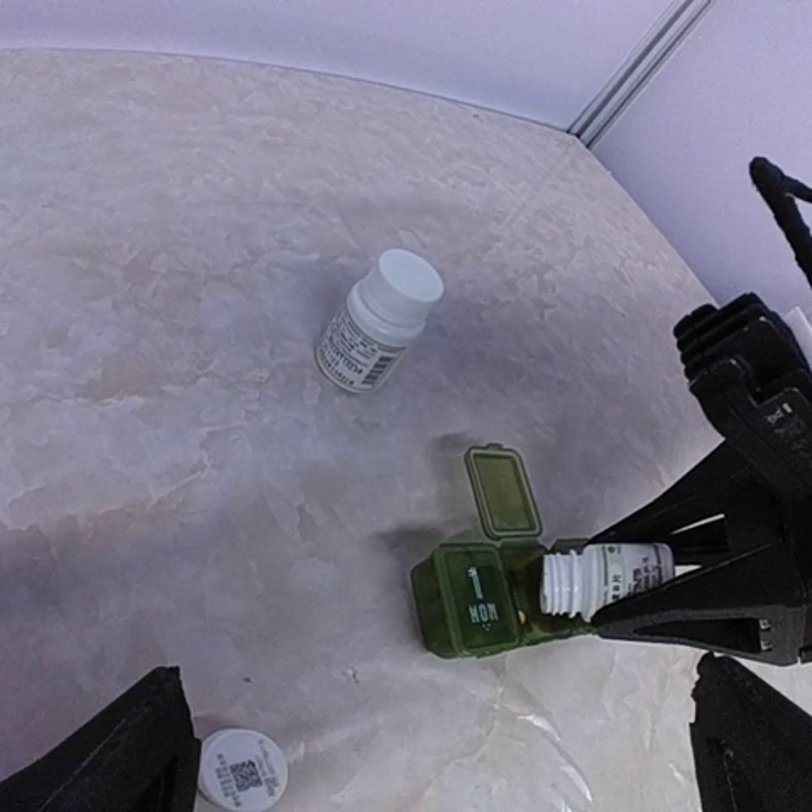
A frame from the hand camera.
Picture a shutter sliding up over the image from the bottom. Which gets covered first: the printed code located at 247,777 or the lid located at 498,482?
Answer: the printed code
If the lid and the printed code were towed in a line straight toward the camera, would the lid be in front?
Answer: no
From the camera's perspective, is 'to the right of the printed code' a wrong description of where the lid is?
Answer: no
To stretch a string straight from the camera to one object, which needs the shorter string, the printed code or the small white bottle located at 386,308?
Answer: the printed code
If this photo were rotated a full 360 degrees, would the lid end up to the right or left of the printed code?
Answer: right
